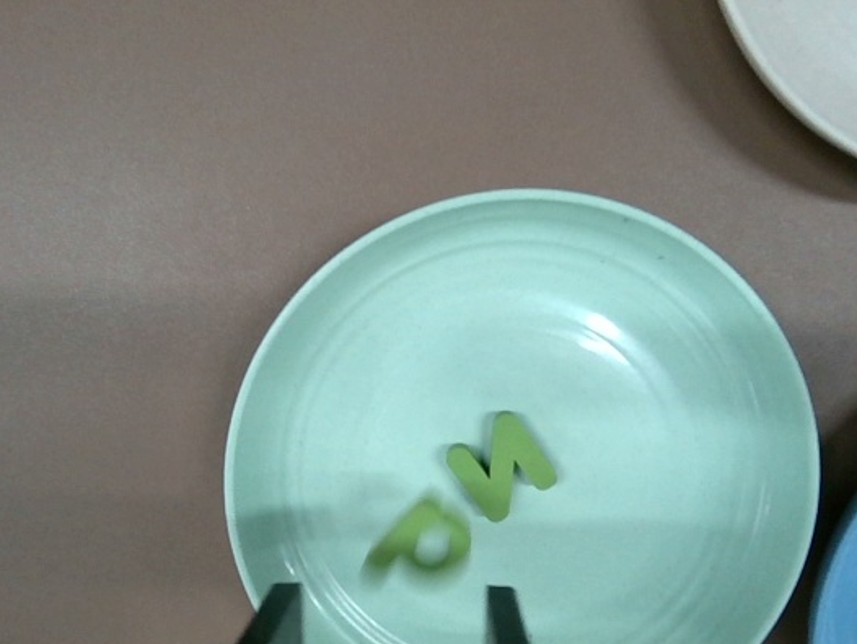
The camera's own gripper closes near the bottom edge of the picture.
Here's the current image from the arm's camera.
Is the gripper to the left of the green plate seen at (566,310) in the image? Yes.
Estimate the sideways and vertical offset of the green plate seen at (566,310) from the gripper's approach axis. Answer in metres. The alignment correction needed for the green plate seen at (566,310) in the gripper's frame is 0.057 meters to the right and 0.088 meters up.
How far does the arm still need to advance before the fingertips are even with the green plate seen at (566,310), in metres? Along the gripper's pointing direction, the green plate seen at (566,310) lies ahead of the fingertips by 0.064 meters.
